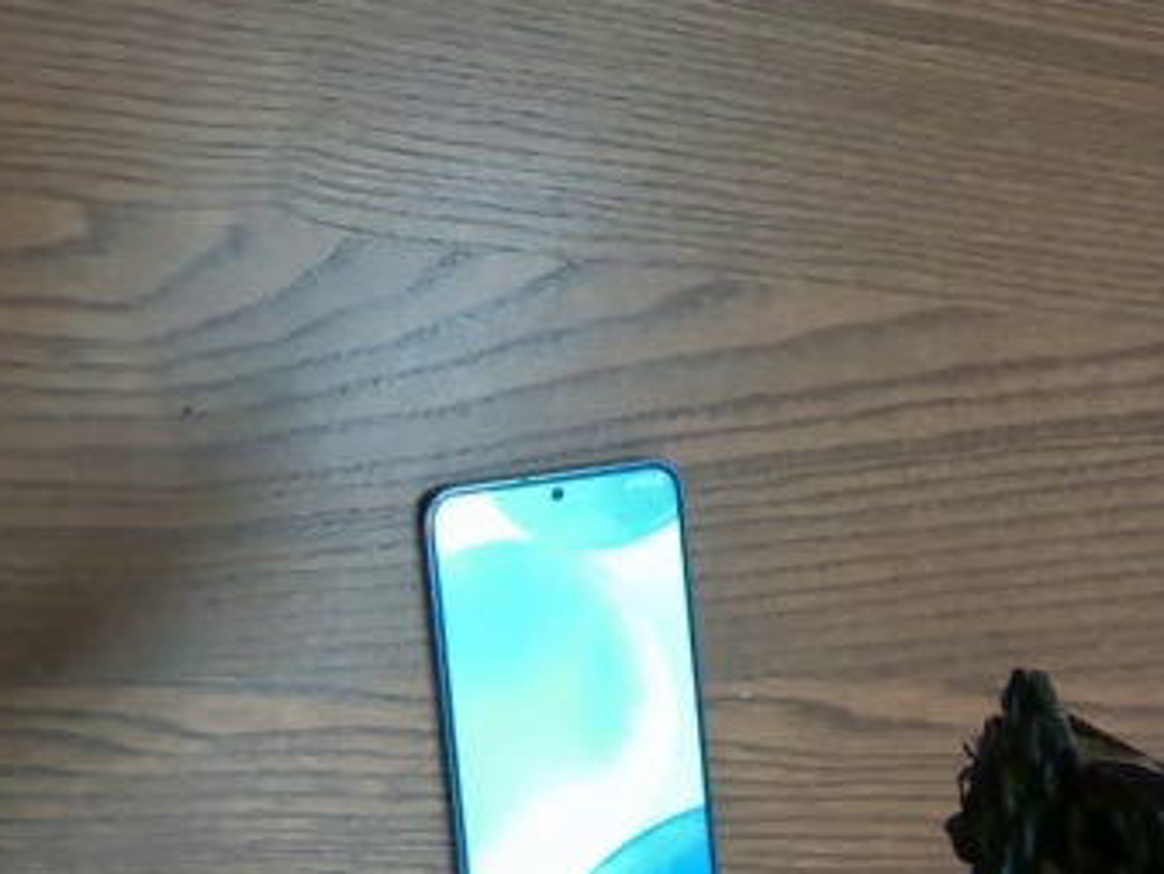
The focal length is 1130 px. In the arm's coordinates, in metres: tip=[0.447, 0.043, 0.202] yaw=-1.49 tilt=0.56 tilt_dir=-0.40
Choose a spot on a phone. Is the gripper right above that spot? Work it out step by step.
Phone: at (568, 703)
Where the gripper would land: (233, 505)
Gap right in the picture ≈ 0.092 m
Gap up in the picture ≈ -0.055 m
Picture right, in the arm's axes = (cos(yaw), sin(yaw)) = (cos(-1.49), sin(-1.49)) = (0.081, -0.997)
Picture up, in the arm's axes = (-sin(yaw), cos(yaw)) = (0.997, 0.081)
Move = gap right × picture right + gap up × picture up = 0.092 × (0.081, -0.997) + (-0.055) × (0.997, 0.081) = (-0.047, -0.096) m
New position = tip + move = (0.447, 0.043) + (-0.047, -0.096) = (0.400, -0.053) m
Length of the move = √((-0.047)² + (-0.096)²) = 0.107 m
Lined up (within 0.02 m)? 0.107 ≥ 0.02, so no
